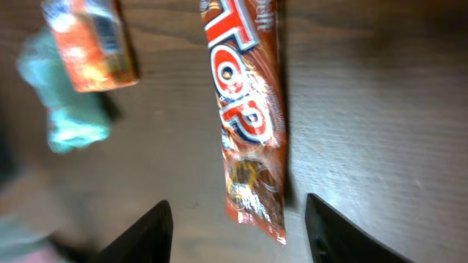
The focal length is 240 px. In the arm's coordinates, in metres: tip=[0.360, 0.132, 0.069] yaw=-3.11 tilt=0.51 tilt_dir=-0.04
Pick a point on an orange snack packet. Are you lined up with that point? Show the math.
Orange snack packet: pixel (83, 20)
Spot straight below the gripper: (286, 147)
Error right in the image ≈ -0.150 m
Error up in the image ≈ 0.077 m
Image right, in the arm's axes = (cos(yaw), sin(yaw)) = (cos(-3.11), sin(-3.11)) = (-1.000, -0.032)
Image up, in the arm's axes = (-sin(yaw), cos(yaw)) = (0.032, -1.000)
Move = error right * image right + error up * image up = -0.150 * (-1.000, -0.032) + 0.077 * (0.032, -1.000) = (0.152, -0.072) m
New position = tip + move = (0.360, 0.132) + (0.152, -0.072) = (0.512, 0.060) m
Length of the move = sqrt(0.152^2 + (-0.072)^2) = 0.168 m
Lined up (within 0.02 m)? 0.168 >= 0.02, so no
